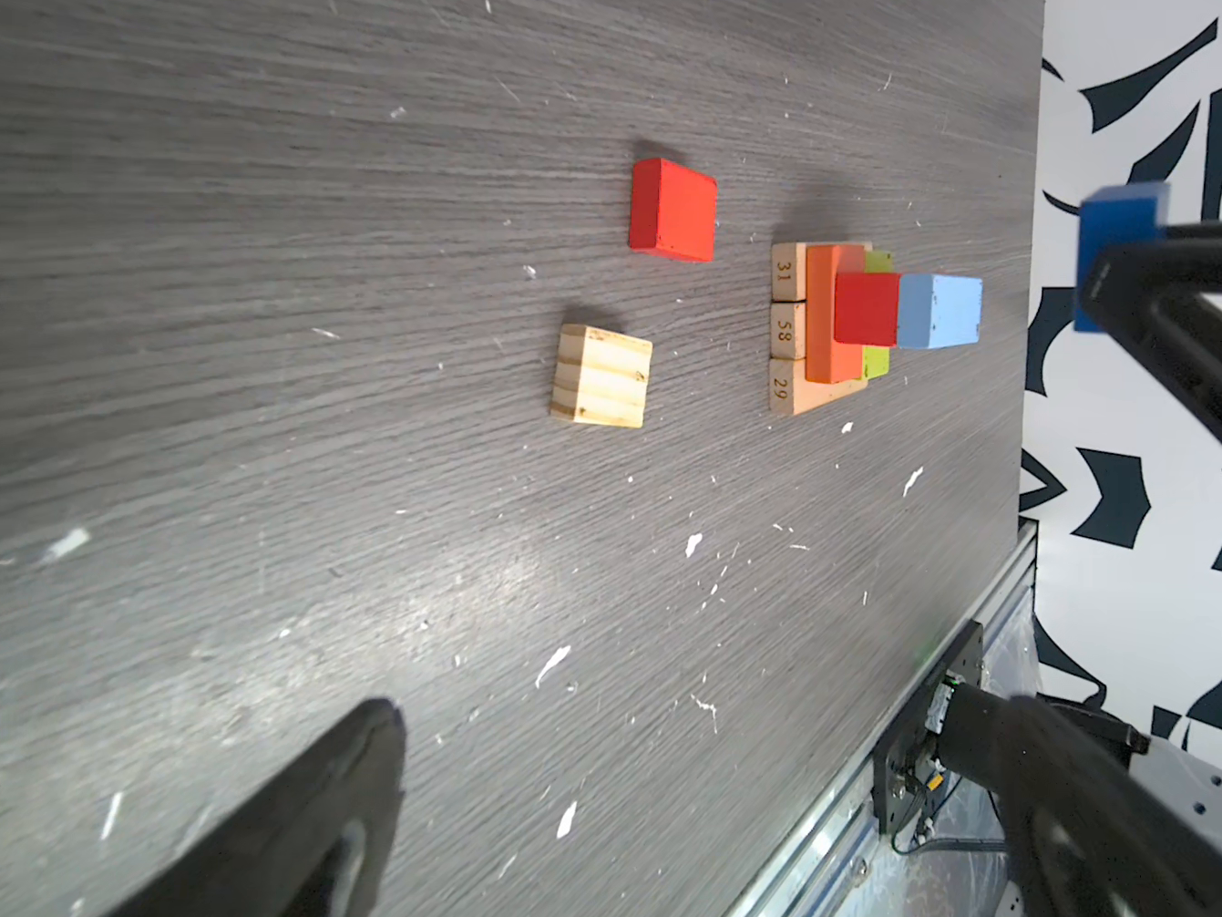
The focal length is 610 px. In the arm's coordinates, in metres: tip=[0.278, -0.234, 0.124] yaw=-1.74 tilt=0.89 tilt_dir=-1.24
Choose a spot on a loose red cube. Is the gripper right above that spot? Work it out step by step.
Loose red cube: pixel (672, 209)
Going straight down, the gripper lands at: (388, 561)
Offset right in the picture ≈ 0.093 m
Offset up in the picture ≈ 0.099 m
Picture right, in the arm's axes = (cos(yaw), sin(yaw)) = (cos(-1.74), sin(-1.74)) = (-0.168, -0.986)
Picture up, in the arm's axes = (-sin(yaw), cos(yaw)) = (0.986, -0.168)
Move = offset right × picture right + offset up × picture up = 0.093 × (-0.168, -0.986) + 0.099 × (0.986, -0.168) = (0.082, -0.108) m
Goal = tip + move = (0.278, -0.234) + (0.082, -0.108) = (0.360, -0.342) m
Length of the move = √(0.082² + (-0.108)²) = 0.136 m
Lined up (within 0.02 m)? 0.136 ≥ 0.02, so no
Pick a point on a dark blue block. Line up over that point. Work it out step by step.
Dark blue block: pixel (1101, 230)
Going straight down, the gripper lands at: (388, 561)
Offset right in the picture ≈ 0.101 m
Offset up in the picture ≈ 0.080 m
Picture right, in the arm's axes = (cos(yaw), sin(yaw)) = (cos(-1.74), sin(-1.74)) = (-0.168, -0.986)
Picture up, in the arm's axes = (-sin(yaw), cos(yaw)) = (0.986, -0.168)
Move = offset right × picture right + offset up × picture up = 0.101 × (-0.168, -0.986) + 0.080 × (0.986, -0.168) = (0.062, -0.113) m
Goal = tip + move = (0.278, -0.234) + (0.062, -0.113) = (0.340, -0.347) m
Length of the move = √(0.062² + (-0.113)²) = 0.129 m
Already lined up (within 0.02 m)? 0.129 ≥ 0.02, so no
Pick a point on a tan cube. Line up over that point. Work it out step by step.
Tan cube: pixel (602, 376)
Going straight down, the gripper lands at: (388, 561)
Offset right in the picture ≈ 0.063 m
Offset up in the picture ≈ 0.045 m
Picture right, in the arm's axes = (cos(yaw), sin(yaw)) = (cos(-1.74), sin(-1.74)) = (-0.168, -0.986)
Picture up, in the arm's axes = (-sin(yaw), cos(yaw)) = (0.986, -0.168)
Move = offset right × picture right + offset up × picture up = 0.063 × (-0.168, -0.986) + 0.045 × (0.986, -0.168) = (0.034, -0.070) m
Goal = tip + move = (0.278, -0.234) + (0.034, -0.070) = (0.312, -0.304) m
Length of the move = √(0.034² + (-0.070)²) = 0.078 m
Already lined up (within 0.02 m)? 0.078 ≥ 0.02, so no
